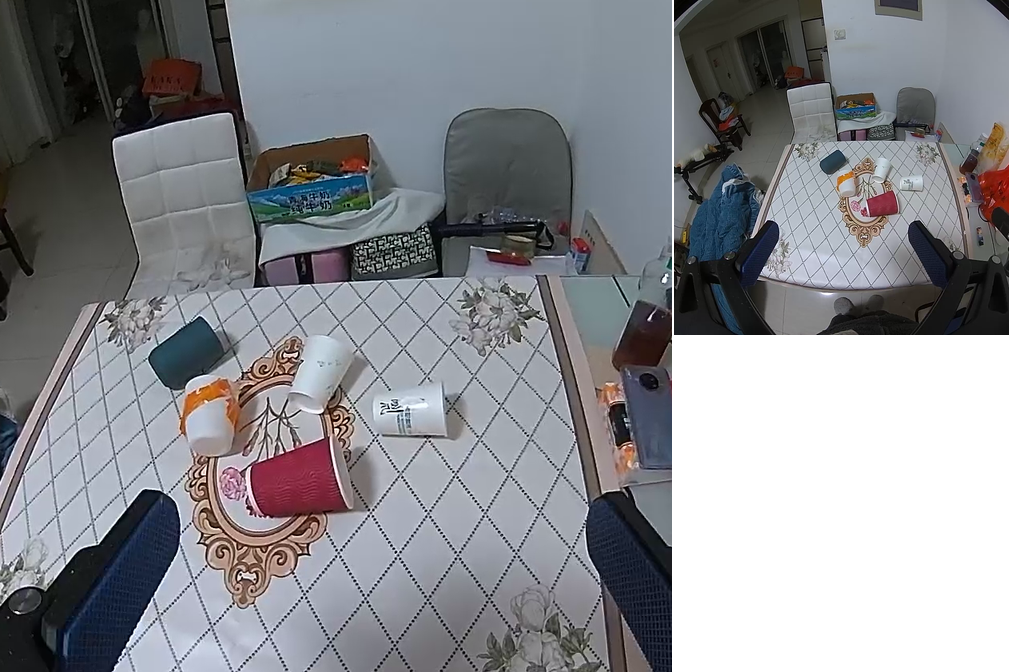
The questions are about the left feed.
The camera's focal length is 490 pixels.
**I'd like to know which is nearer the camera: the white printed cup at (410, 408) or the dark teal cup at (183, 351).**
The white printed cup.

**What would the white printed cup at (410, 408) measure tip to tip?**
9.5 cm.

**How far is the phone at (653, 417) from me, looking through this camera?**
55.9 cm.

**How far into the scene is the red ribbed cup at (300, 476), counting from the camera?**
53.1 cm.

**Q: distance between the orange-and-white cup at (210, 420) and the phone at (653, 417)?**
56.8 cm.

